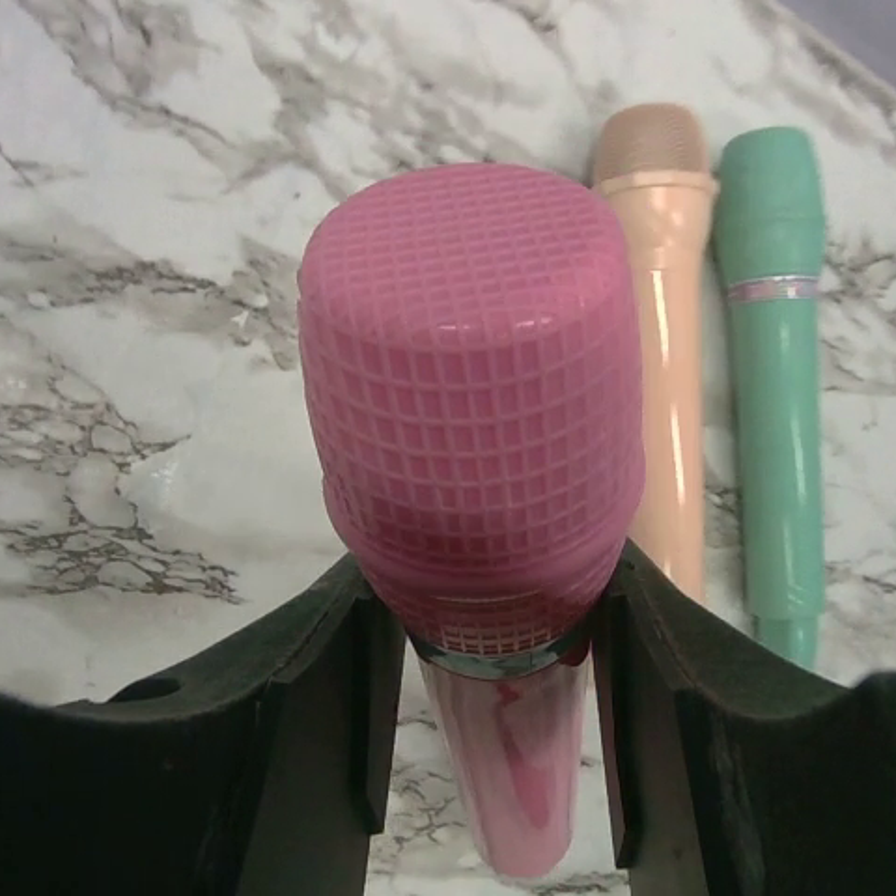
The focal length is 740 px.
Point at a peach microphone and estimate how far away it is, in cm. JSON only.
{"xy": [652, 176], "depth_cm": 26.4}
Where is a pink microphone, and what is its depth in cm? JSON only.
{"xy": [471, 327], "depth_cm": 6.8}
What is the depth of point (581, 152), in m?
0.30
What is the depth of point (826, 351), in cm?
34.8
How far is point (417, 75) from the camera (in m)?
0.28
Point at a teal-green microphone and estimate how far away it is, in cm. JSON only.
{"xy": [770, 215], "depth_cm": 29.2}
